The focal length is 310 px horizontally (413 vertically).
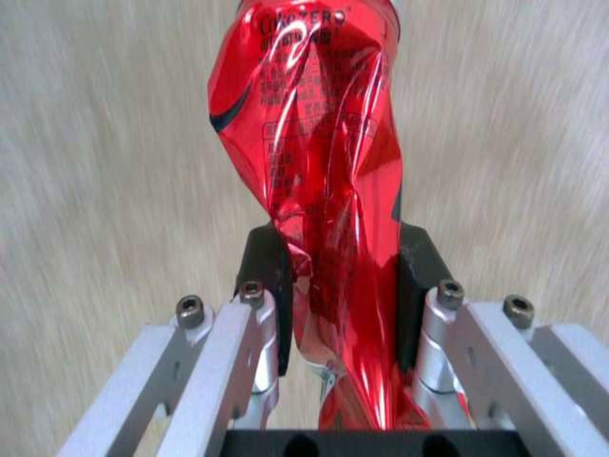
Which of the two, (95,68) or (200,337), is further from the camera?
(95,68)

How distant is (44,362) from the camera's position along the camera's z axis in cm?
30.4

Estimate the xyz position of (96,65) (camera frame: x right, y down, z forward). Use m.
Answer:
(-0.177, -0.103, 0.262)

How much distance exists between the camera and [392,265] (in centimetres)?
9.8

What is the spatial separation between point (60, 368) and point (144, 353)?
1.059ft

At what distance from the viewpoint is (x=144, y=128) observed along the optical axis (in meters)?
0.267

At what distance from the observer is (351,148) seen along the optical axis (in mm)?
93

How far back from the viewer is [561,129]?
0.285 m

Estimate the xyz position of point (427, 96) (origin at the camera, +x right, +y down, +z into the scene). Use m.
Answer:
(0.113, -0.092, 0.288)

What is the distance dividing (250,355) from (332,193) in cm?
4.3

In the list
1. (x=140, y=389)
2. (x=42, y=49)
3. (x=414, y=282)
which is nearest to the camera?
(x=140, y=389)

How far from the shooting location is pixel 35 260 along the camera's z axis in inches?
11.28

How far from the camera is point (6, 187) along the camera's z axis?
0.906ft

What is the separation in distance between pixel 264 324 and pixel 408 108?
0.831ft

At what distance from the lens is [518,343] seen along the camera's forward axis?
0.065 meters

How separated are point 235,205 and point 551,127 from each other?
29.5 centimetres

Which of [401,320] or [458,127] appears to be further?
[458,127]
